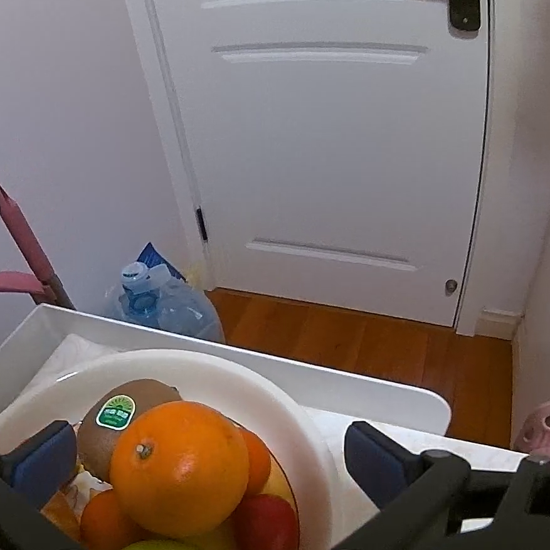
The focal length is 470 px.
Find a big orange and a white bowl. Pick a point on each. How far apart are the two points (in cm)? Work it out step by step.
Big orange: at (179, 475), depth ≈ 15.7 cm
White bowl: at (283, 396), depth ≈ 22.1 cm
Gap in the image plane ≈ 5.0 cm
Depth gap = 22.1 - 15.7 = 6.4 cm
Total distance = √(gap in the image plane² + depth gap²) = √(5.0² + 6.4²) = 8.1 cm
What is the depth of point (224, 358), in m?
0.246
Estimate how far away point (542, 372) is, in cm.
79.7
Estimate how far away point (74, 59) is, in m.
0.826
